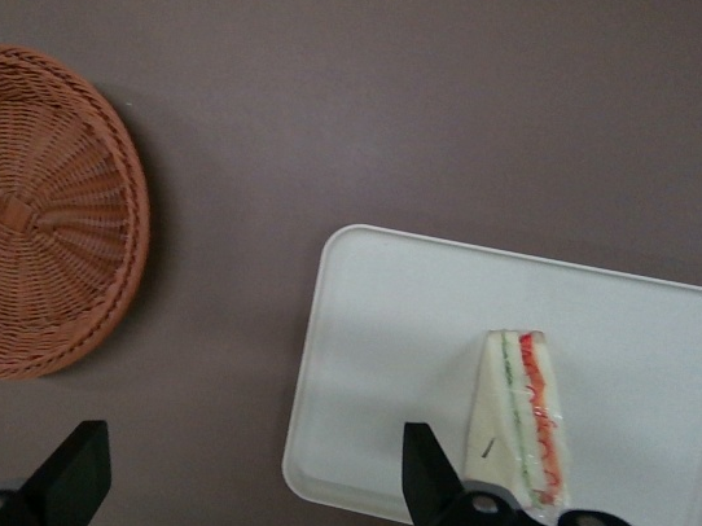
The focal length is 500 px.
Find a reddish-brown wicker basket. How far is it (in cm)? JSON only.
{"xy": [16, 220], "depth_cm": 48.4}
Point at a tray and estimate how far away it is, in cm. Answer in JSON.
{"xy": [407, 305], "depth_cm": 45.6}
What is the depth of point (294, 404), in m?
0.473
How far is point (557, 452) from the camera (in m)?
0.369
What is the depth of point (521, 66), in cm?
42.7
